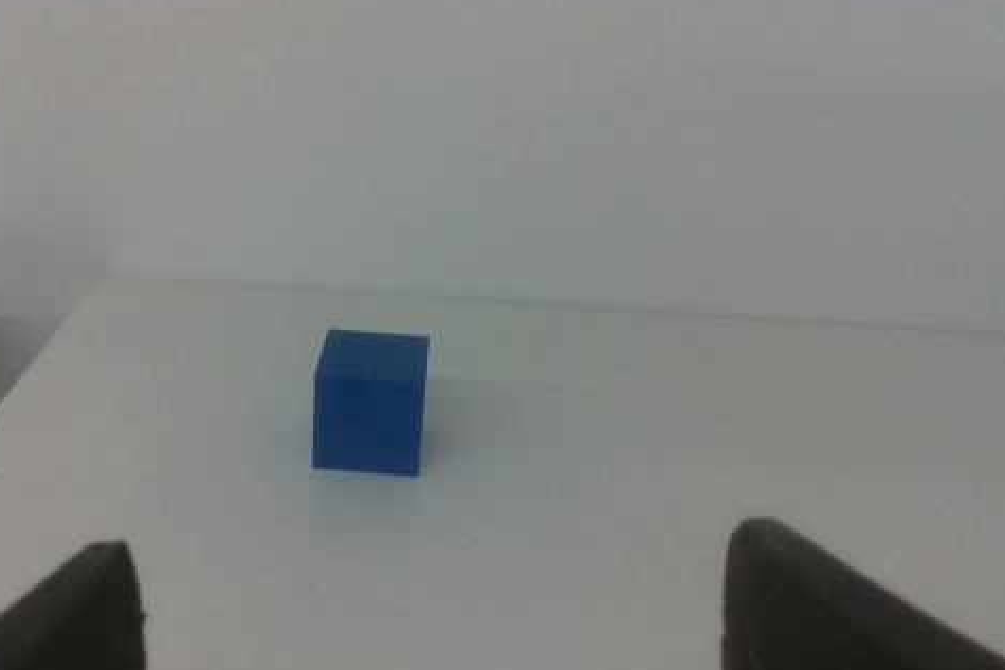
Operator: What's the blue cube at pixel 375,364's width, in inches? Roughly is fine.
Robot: It's about 2 inches across.
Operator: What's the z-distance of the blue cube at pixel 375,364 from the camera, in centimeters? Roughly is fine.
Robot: The camera is 45 centimeters from the blue cube at pixel 375,364.
